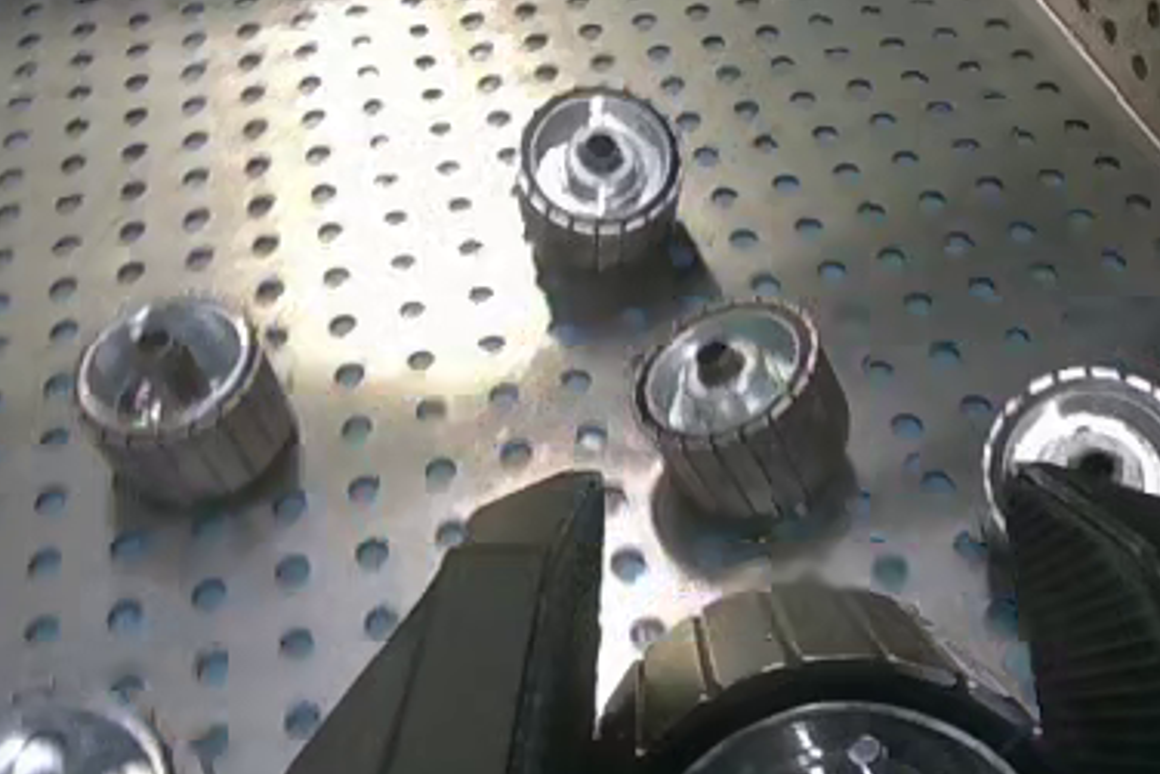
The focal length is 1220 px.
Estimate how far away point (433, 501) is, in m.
0.236
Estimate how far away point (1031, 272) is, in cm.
26.6
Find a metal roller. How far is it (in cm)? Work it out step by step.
Position in the image: (738, 396)
Edges: (698, 314), (796, 510)
Apparent span = √((796 − 698)² + (510 − 314)²) = 219 px
Real span ≈ 4.1 cm
Distance from the camera = focal length × real span / apparent span = 1220 × 4.1 / 219 = 22.8 cm
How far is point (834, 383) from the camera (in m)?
0.224
